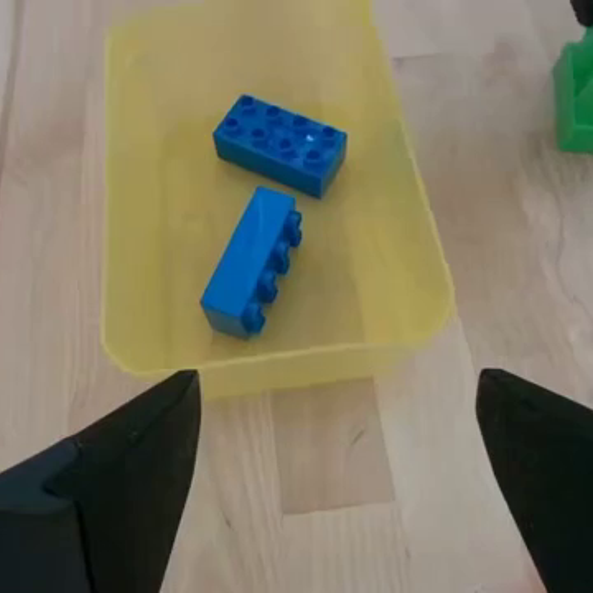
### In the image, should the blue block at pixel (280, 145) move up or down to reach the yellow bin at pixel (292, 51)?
Up.

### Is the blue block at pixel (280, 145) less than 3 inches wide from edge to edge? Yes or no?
Yes.

